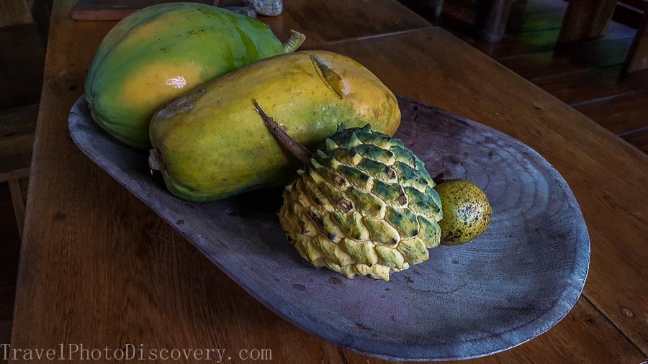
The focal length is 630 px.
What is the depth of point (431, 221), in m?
0.531
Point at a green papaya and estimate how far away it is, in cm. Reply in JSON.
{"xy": [240, 137], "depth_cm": 56.8}
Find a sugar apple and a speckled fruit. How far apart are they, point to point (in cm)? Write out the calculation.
Sugar apple: at (363, 206), depth ≈ 51.1 cm
Speckled fruit: at (462, 211), depth ≈ 57.6 cm
Gap across the image ≈ 9.5 cm
Depth gap = 57.6 − 51.1 = 6.5 cm
Straight-line distance = √(gap across the image² + depth gap²) = √(9.5² + 6.5²) = 11.5 cm
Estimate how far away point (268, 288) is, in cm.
51.4
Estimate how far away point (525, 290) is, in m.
0.543
